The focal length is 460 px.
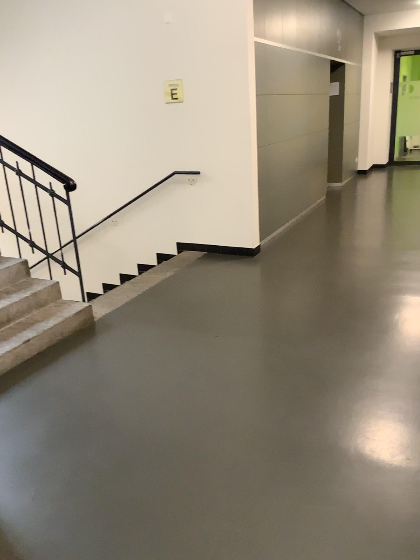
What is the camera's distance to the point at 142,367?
9.39 feet

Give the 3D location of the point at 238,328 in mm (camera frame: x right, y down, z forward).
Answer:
(210, 388, 3324)

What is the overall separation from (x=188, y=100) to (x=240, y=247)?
5.22 ft

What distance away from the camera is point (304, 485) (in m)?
1.89

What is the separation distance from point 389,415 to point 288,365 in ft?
2.22

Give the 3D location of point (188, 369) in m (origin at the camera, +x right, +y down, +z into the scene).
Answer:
(-0.13, 0.58, 2.81)

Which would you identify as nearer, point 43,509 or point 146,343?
point 43,509

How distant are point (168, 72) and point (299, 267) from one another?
2.37 m

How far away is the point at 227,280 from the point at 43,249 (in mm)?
1615

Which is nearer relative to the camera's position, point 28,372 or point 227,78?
point 28,372

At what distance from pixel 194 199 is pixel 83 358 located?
2483 mm

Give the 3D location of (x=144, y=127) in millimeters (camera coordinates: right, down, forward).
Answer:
(-693, -1575, 4977)

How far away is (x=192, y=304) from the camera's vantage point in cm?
379

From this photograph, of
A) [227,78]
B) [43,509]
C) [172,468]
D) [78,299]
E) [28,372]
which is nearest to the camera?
[43,509]

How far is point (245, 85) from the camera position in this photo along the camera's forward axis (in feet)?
14.4

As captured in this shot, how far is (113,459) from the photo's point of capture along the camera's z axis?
2.10 meters

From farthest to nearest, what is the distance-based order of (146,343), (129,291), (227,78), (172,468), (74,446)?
(227,78), (129,291), (146,343), (74,446), (172,468)

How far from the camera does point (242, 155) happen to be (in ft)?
15.3

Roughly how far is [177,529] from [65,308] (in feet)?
6.88

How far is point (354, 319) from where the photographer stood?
131 inches

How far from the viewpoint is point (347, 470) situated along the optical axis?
196cm

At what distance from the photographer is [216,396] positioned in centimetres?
254

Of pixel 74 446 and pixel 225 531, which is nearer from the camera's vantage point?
pixel 225 531
